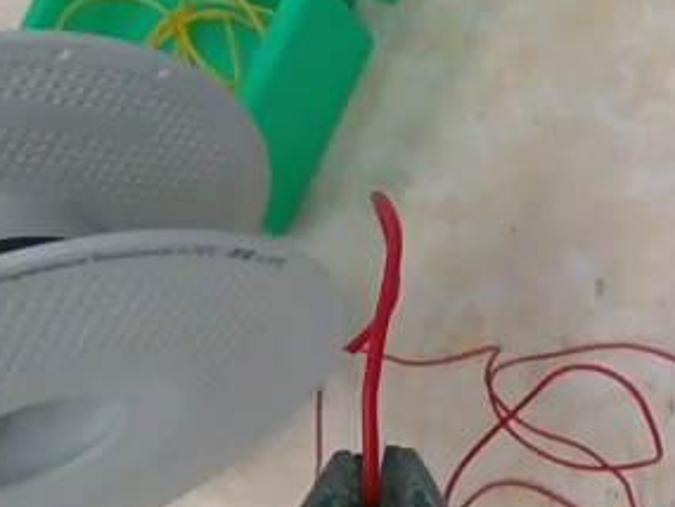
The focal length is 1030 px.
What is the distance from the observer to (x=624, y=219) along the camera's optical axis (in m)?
0.414

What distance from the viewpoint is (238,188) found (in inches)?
13.65

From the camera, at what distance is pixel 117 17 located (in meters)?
0.534

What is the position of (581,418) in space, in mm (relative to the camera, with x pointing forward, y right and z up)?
(399, 97, -66)

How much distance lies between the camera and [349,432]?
17.13 inches

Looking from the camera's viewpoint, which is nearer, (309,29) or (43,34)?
(43,34)

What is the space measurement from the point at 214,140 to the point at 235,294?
6.5 cm

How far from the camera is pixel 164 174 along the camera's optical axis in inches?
12.56

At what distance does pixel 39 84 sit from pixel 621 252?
242 mm

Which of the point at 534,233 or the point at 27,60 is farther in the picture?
the point at 534,233

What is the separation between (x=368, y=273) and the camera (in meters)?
0.452

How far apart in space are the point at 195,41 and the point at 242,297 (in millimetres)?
270

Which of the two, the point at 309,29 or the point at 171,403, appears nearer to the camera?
the point at 171,403

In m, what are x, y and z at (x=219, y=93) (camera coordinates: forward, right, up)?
(0.307, -0.034, 0.046)

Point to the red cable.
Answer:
(375, 316)

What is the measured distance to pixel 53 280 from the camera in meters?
0.231

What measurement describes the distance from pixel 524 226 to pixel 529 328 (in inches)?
1.73

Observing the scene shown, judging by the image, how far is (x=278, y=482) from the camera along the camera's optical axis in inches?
17.41
